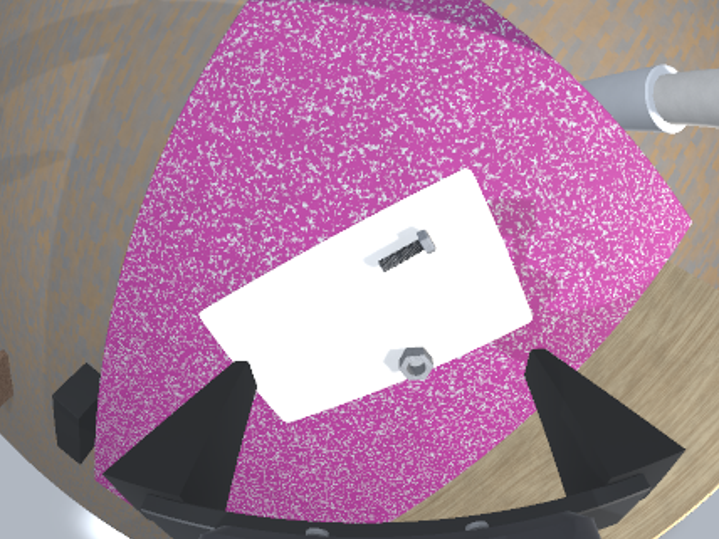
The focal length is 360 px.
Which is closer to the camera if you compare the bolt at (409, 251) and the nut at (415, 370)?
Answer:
bolt
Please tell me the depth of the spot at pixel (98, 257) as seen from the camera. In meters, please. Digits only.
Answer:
1.345
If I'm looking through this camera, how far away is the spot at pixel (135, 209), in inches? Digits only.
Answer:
49.1
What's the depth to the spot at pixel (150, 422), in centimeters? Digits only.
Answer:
56.2
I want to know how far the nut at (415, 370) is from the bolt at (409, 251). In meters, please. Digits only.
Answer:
0.168
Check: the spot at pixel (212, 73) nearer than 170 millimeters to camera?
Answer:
no
